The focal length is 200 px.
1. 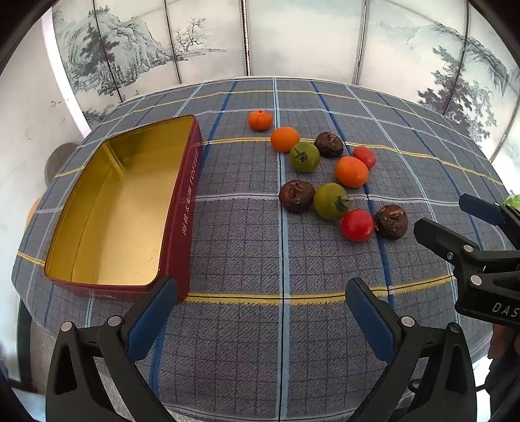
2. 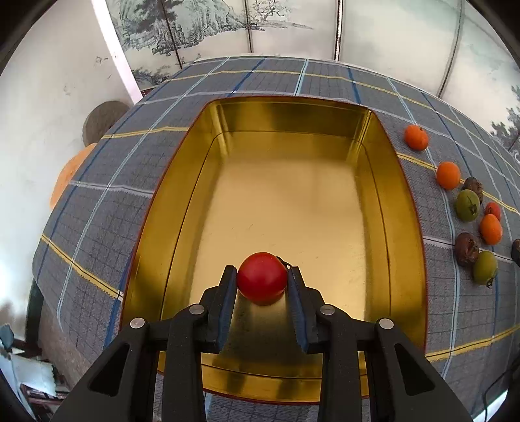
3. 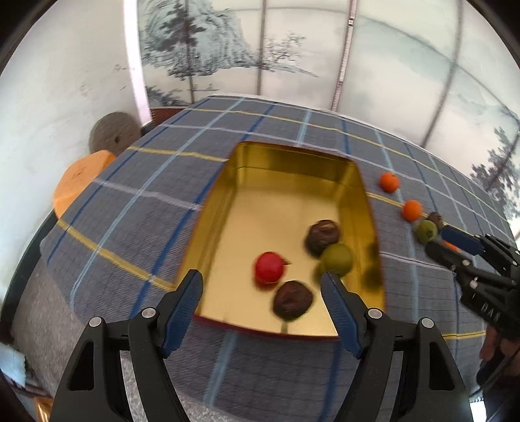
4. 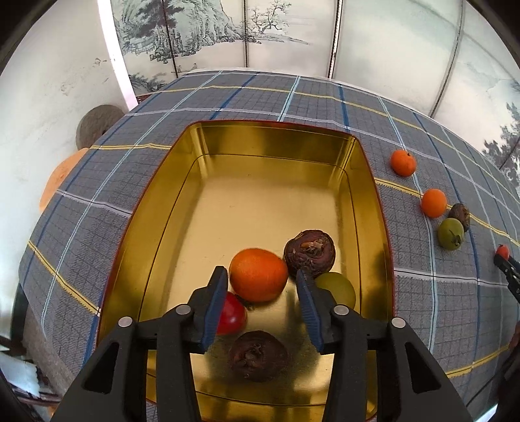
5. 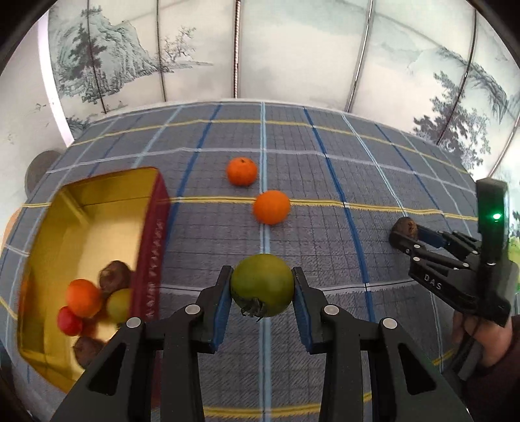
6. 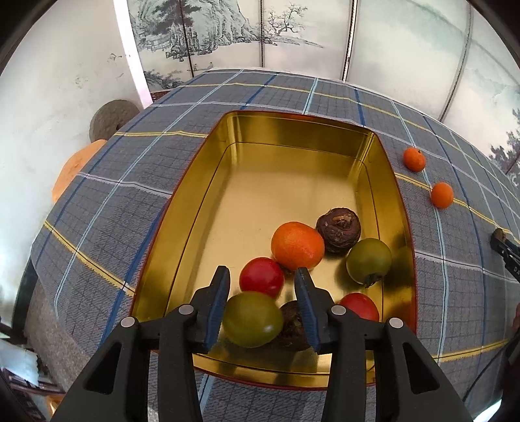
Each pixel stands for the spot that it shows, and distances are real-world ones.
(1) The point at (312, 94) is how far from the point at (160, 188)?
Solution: 33.5 centimetres
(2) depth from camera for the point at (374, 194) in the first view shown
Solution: 21.0 centimetres
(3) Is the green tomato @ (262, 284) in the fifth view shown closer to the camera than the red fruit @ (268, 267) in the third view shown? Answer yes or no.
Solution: yes
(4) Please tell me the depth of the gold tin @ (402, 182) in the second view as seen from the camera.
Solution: 11.7 centimetres
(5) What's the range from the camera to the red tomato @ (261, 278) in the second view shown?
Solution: 10.9 centimetres
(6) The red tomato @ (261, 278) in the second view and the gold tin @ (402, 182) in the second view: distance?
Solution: 11.9 centimetres
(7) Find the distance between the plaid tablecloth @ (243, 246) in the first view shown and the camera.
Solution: 18.1 centimetres
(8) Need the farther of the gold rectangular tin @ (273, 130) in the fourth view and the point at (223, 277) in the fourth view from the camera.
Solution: the gold rectangular tin @ (273, 130) in the fourth view
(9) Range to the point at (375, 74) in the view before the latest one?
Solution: 55.3 centimetres
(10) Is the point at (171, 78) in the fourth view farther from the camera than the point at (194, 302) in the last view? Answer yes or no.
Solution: yes
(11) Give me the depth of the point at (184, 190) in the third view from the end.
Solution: 19.2 centimetres
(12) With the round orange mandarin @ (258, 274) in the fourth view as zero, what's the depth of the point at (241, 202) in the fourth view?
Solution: 7.0 centimetres
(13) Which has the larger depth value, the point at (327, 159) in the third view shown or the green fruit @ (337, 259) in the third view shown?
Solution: the point at (327, 159) in the third view shown
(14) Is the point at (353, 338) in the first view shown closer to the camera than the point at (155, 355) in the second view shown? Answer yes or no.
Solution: no
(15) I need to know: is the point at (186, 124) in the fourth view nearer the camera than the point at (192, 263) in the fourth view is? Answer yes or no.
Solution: no
